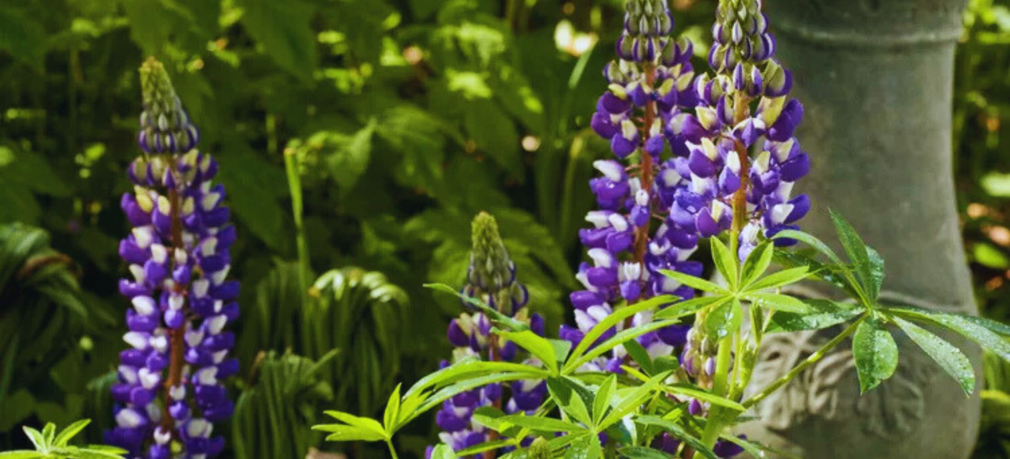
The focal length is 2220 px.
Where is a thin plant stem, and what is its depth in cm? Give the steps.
Pixel: (297, 216)
Edge pixels: (289, 148), (306, 289)
Size in the image = sqrt((306 - 289)**2 + (289 - 148)**2) = 142 px
Actual size ~ 10.3 cm
Depth = focal length * actual size / size in the image = 2220 * 10.3 / 142 = 161.0 cm
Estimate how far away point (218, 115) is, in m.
1.884
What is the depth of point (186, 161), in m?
1.359
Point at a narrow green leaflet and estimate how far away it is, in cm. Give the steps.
Pixel: (471, 372)
Edge pixels: (407, 389), (546, 370)
Size in the image = sqrt((546 - 407)**2 + (389 - 370)**2) = 140 px
Actual size ~ 6.9 cm
Depth = focal length * actual size / size in the image = 2220 * 6.9 / 140 = 109.4 cm
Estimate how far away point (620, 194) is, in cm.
128.6
